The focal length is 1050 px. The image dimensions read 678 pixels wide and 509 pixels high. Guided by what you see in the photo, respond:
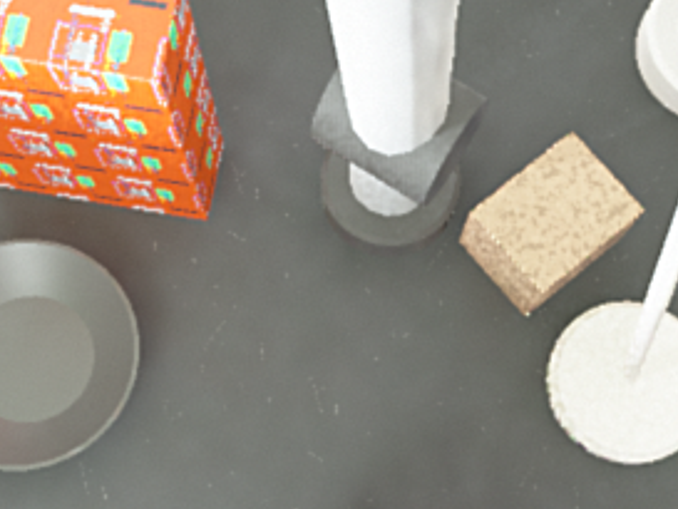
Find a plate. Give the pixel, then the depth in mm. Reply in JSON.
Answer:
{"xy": [21, 353], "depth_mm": 722}

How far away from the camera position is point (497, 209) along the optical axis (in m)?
0.693

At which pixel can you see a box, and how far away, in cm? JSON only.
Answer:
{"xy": [55, 73], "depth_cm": 56.2}

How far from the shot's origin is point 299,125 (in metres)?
0.778

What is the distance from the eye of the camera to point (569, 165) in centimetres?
70.2

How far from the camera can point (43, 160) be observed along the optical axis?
0.694 meters

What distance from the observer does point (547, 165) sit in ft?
2.304
